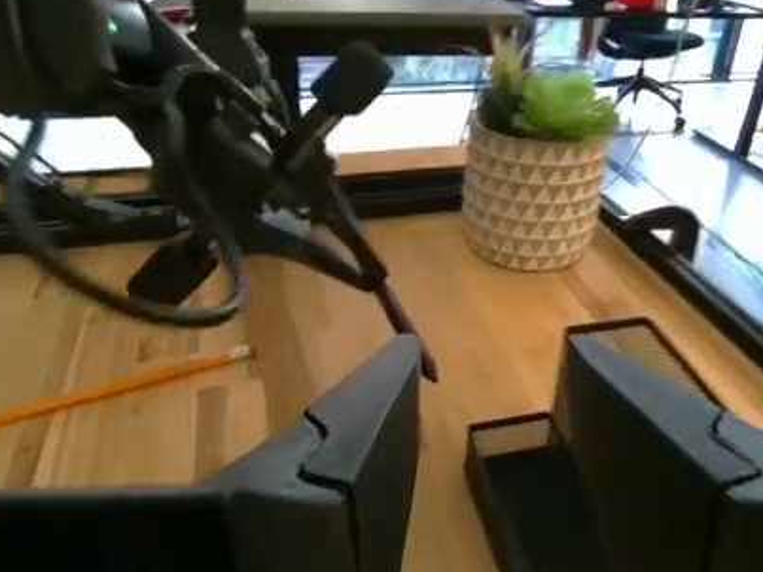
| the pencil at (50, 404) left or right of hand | left |
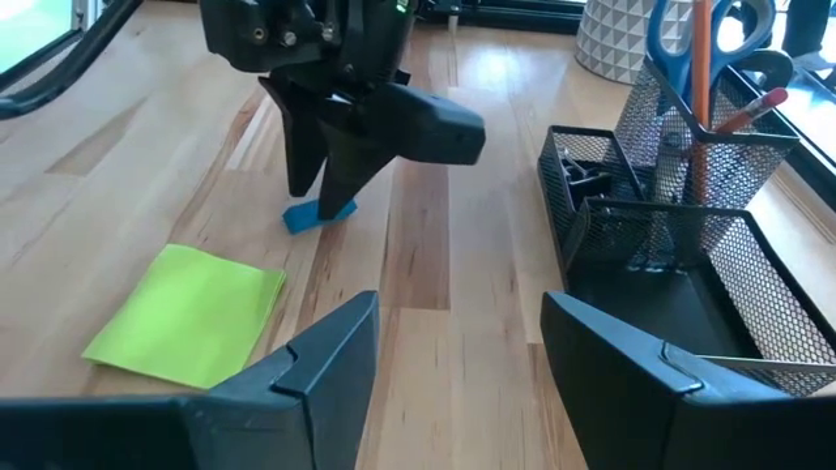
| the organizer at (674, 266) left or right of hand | right |
